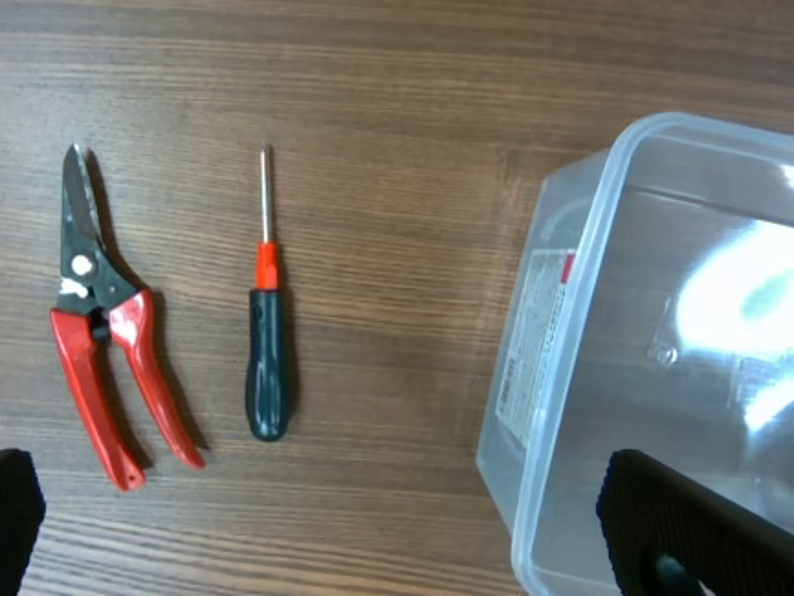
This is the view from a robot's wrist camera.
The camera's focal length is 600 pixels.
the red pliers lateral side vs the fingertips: Left.
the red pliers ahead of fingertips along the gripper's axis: 187 millimeters.
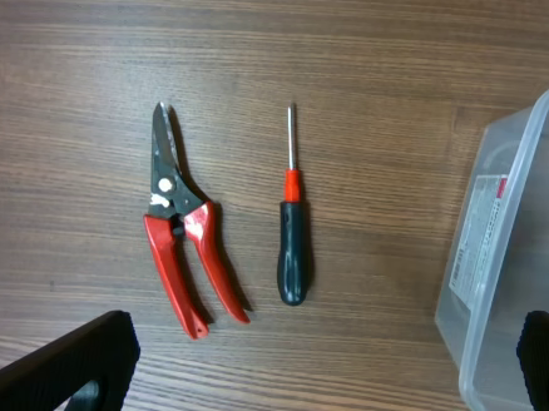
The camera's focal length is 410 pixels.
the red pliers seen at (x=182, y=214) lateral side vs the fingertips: Left.
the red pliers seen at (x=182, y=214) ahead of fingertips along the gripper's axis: 183 millimeters.
